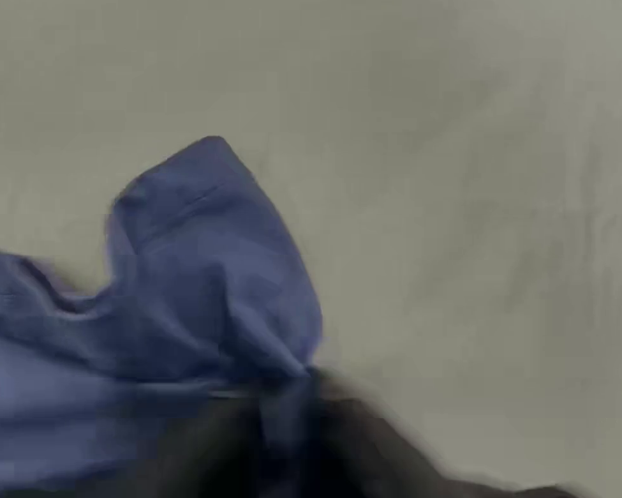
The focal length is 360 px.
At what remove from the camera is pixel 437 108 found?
0.157 m

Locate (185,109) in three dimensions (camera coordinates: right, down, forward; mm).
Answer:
(-54, -60, 143)

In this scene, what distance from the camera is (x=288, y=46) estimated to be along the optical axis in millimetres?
162

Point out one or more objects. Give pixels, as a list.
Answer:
- shirt (184,294)

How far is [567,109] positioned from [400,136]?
124 millimetres

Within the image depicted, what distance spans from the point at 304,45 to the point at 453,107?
8.0 centimetres

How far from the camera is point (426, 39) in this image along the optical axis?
0.177 meters

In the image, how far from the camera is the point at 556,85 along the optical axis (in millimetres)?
180

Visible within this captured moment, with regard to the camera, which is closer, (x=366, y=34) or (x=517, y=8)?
(x=366, y=34)

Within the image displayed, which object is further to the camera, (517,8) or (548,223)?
(517,8)

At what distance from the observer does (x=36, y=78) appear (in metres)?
0.142

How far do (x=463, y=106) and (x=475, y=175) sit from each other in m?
0.040

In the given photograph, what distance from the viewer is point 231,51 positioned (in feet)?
0.516

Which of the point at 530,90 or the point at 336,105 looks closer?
the point at 336,105

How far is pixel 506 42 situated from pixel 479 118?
3.48 inches

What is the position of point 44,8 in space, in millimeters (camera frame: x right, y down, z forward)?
(-182, -163, 165)

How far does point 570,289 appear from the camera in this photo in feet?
0.438

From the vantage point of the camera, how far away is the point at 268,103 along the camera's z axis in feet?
0.485
